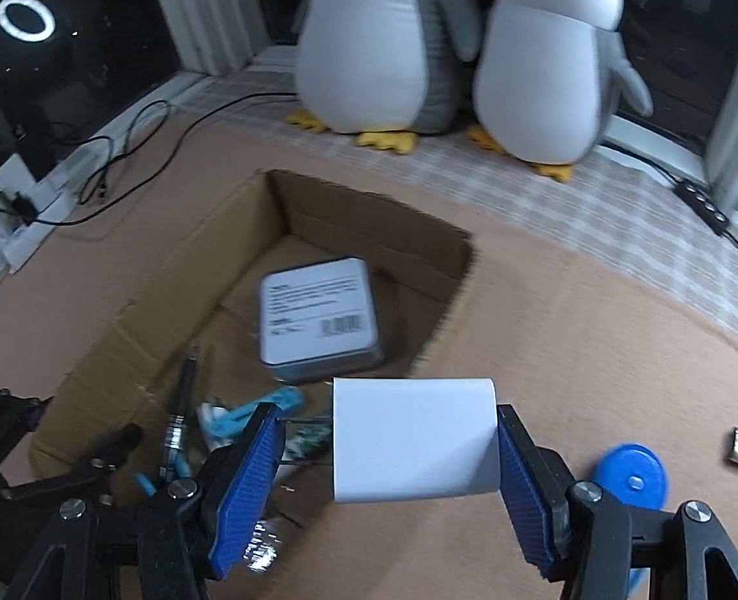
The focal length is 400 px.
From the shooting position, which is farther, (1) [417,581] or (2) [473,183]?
(2) [473,183]

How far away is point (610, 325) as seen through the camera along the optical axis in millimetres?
233

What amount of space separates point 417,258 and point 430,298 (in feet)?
0.09

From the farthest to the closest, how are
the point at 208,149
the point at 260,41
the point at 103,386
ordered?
1. the point at 260,41
2. the point at 208,149
3. the point at 103,386

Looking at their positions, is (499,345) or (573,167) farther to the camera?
(573,167)

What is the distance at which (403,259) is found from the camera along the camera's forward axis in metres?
0.25

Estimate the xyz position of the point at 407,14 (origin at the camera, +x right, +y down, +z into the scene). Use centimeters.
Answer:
(3.0, -24.2, 27.5)

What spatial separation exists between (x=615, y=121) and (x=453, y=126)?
0.18 m

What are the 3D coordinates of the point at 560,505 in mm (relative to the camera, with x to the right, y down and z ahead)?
(39, 42, 67)

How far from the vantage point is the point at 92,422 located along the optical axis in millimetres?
211

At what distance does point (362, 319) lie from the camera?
8.73 inches

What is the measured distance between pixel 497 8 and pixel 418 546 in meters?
0.39

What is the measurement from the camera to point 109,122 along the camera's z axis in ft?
1.59

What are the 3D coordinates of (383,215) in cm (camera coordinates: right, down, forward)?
(0.9, -5.1, 23.7)

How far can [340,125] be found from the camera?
0.37 meters

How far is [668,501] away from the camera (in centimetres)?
16.2

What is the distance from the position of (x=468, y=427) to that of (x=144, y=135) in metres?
0.58

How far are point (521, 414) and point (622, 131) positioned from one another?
320 mm

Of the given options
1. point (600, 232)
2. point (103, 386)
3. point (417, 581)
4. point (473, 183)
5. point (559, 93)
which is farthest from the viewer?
point (473, 183)

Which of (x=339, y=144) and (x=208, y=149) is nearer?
(x=339, y=144)

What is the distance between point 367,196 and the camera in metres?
0.23

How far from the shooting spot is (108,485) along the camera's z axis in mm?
172

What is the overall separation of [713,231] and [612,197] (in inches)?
4.46
